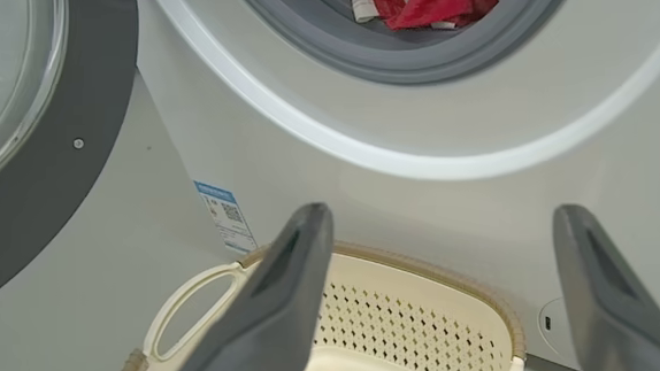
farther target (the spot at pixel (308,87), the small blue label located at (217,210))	small blue label located at (217,210)
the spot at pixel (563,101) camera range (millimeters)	367
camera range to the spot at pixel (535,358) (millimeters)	560
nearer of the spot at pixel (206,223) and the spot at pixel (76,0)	spot at pixel (76,0)
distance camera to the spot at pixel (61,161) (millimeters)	465
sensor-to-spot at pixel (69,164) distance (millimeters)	471
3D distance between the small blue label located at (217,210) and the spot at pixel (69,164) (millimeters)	232
